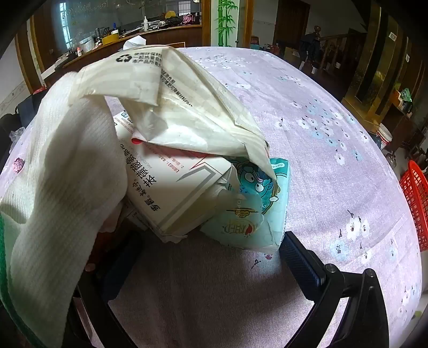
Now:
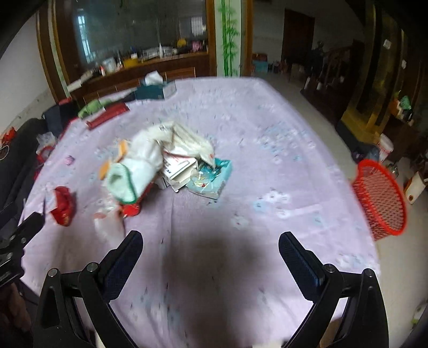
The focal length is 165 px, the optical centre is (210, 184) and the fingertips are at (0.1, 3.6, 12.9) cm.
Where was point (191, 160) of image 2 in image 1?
[219, 166]
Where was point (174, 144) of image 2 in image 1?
[164, 114]
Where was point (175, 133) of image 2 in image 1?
[168, 85]
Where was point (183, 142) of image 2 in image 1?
[192, 109]
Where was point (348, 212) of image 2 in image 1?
[411, 234]
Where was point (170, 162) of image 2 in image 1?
[153, 171]
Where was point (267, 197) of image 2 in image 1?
[348, 231]
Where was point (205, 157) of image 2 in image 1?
[258, 154]
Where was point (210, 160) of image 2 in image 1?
[267, 162]
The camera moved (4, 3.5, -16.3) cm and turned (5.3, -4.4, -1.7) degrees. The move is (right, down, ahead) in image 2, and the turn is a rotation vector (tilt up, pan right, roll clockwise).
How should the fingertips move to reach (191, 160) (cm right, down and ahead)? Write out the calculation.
Match in image 1: (219, 166)
Lens distortion: small
Without the rotation = (219, 166) rotated by (-5.3, 4.4, 1.7) degrees = (232, 182)
Disparity in x = 232 − 191 = 41 px
Pixels from centre = 232 − 210 = 22 px
Depth = (focal length × move right − pixels from centre × move ahead) / disparity = (165 × 4 − 22 × (-16.3)) / 41 = (660 − (-358.6)) / 41 = 1018.6 / 41 = 24.8 cm
Right of the camera = (x − centre x) × depth / focal length = (191 − 210) × 24.8 / 165 = -2.9 cm
Down from the camera = (y − centre y) × depth / focal length = (160 − 184) × 24.8 / 165 = -3.6 cm
Offset = (right, down, depth) − fingertips = (-2.9, -3.6, 24.8) − (0.1, 3.6, 12.9) = (-3.0, -7.2, 11.9) cm
Would the fingertips close on that exact spot? no
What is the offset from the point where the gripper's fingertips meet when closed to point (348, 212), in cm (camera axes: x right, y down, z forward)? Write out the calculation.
Match in image 1: (411, 234)
Lens distortion: too large to triangulate
Depth by eye ≈ 21.6 cm
Right of the camera ≈ 24.9 cm
Down from the camera ≈ 5.0 cm
Offset = (right, down, depth) − fingertips = (24.9, 5.0, 21.6) − (0.1, 3.6, 12.9) = (24.8, 1.4, 8.7) cm
Would the fingertips close on that exact spot? no
